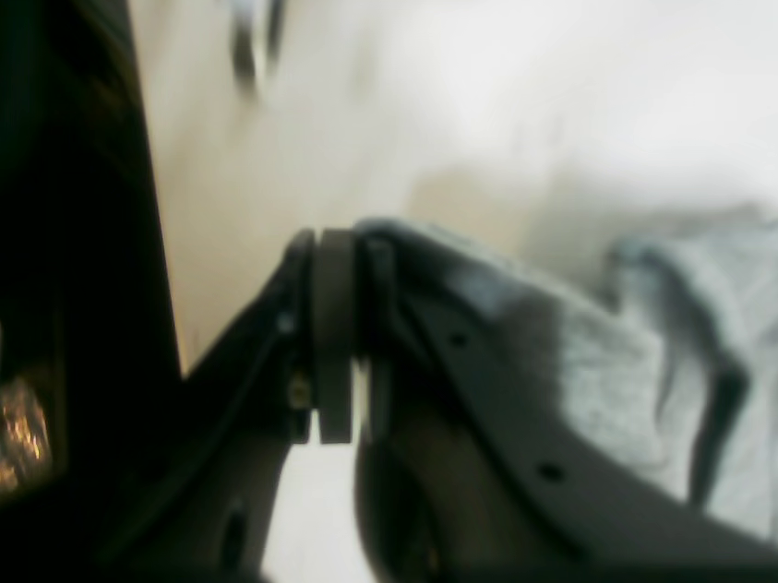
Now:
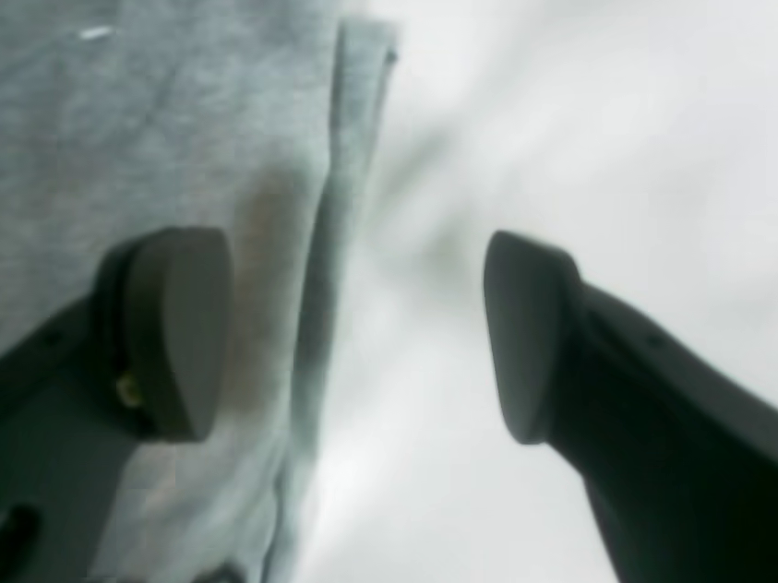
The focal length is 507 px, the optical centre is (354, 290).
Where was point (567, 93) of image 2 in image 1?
out of view
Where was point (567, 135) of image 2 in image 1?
out of view
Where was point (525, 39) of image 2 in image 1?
out of view
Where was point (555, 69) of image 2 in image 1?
out of view
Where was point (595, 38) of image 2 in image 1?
out of view
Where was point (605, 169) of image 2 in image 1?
out of view
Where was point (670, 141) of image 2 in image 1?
out of view
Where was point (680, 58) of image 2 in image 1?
out of view
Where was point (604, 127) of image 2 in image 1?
out of view
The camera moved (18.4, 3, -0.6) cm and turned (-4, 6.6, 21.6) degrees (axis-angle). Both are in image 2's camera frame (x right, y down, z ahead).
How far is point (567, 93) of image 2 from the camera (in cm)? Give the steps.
Same point in image 1: out of view, so can't triangulate
Depth ≈ 18.0 cm
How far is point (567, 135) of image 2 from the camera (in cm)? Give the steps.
Same point in image 1: out of view, so can't triangulate
Depth ≈ 17.8 cm
